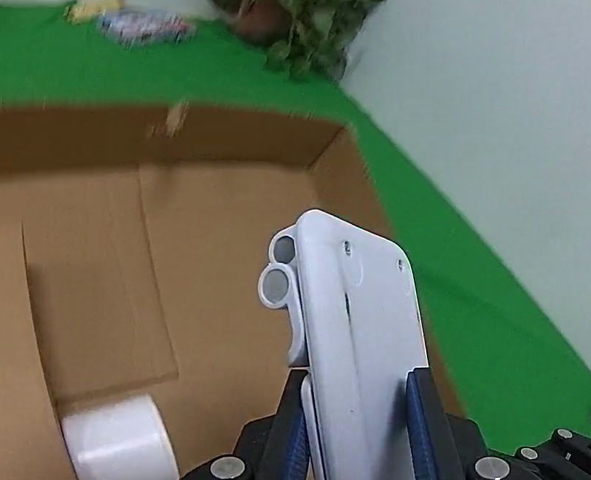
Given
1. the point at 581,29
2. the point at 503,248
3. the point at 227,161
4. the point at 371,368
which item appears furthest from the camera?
the point at 503,248

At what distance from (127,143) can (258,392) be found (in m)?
0.228

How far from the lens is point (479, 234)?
805mm

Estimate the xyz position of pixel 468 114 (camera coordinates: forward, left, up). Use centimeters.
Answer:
(80.9, -33.0, 25.1)

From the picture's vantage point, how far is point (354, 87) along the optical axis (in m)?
1.091

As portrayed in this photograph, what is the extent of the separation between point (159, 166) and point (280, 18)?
0.784 metres

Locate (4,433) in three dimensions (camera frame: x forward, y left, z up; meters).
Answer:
(0.187, 0.161, -0.097)

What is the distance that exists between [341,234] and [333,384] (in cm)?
4.5

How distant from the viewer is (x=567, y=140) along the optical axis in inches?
25.01

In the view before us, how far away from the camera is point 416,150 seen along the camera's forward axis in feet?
3.066

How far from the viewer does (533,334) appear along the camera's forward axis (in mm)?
625

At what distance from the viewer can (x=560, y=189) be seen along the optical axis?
0.657m

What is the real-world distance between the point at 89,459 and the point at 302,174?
349 mm

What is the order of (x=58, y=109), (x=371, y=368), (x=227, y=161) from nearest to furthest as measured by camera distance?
(x=371, y=368) → (x=58, y=109) → (x=227, y=161)

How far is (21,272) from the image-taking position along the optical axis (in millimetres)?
239

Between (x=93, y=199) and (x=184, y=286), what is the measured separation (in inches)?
4.18

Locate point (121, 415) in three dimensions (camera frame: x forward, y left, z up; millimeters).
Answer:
(243, 109, -102)

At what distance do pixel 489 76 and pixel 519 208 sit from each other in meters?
0.263

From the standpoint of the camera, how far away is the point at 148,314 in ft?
1.081

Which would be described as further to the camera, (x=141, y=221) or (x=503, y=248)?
(x=503, y=248)

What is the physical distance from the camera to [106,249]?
33.4 cm

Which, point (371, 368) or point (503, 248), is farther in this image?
point (503, 248)
